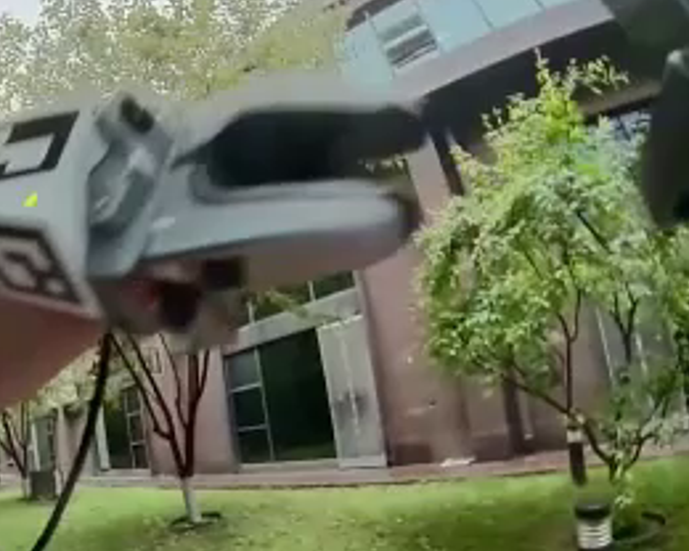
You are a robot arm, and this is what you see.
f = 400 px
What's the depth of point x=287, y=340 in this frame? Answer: approx. 25.1 ft
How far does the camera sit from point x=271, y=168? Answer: approx. 0.7 ft
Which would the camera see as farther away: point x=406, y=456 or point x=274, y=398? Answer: point x=274, y=398
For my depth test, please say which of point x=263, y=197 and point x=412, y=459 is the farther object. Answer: point x=412, y=459
